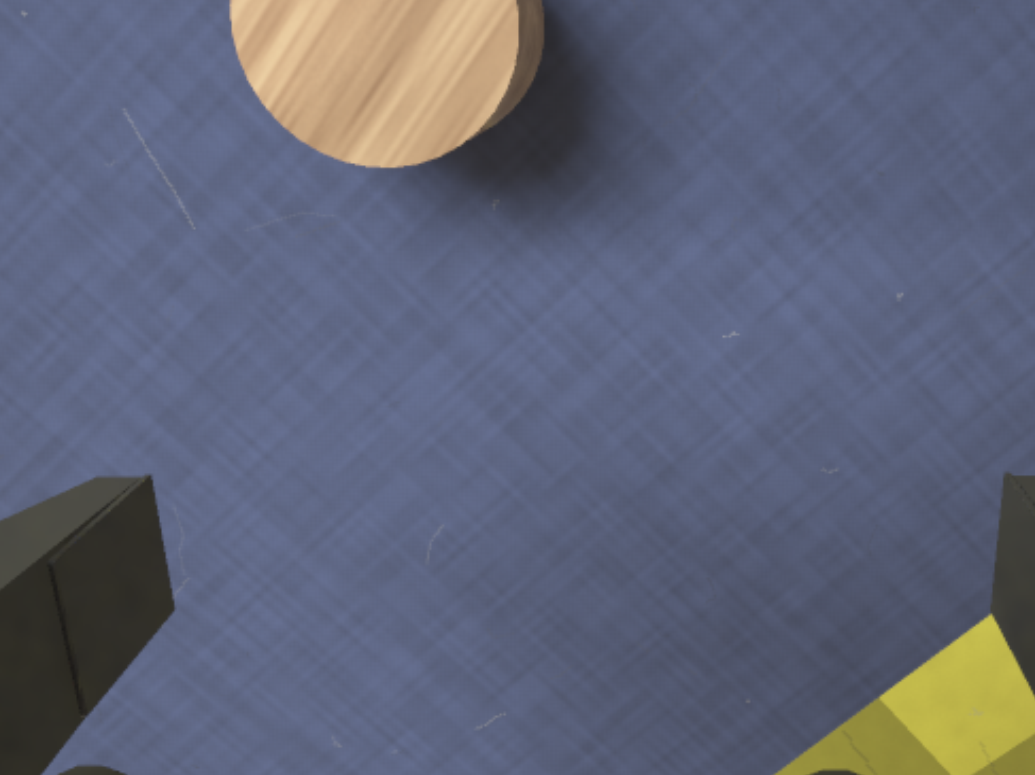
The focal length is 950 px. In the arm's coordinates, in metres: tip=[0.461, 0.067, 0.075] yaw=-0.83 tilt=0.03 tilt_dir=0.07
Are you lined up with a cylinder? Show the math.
Cylinder: pixel (383, 18)
Where the gripper would land: (610, 333)
Offset right in the image ≈ -0.026 m
Offset up in the image ≈ 0.049 m
Image right, in the arm's axes = (cos(yaw), sin(yaw)) = (cos(-0.83), sin(-0.83)) = (0.675, -0.738)
Image up, in the arm's axes = (-sin(yaw), cos(yaw)) = (0.738, 0.675)
Move = offset right * image right + offset up * image up = -0.026 * (0.675, -0.738) + 0.049 * (0.738, 0.675) = (0.019, 0.052) m
Goal = tip + move = (0.461, 0.067) + (0.019, 0.052) = (0.480, 0.119) m
Distance to move = sqrt(0.019^2 + 0.052^2) = 0.055 m
Lined up (within 0.02 m)? 0.055 >= 0.02, so no
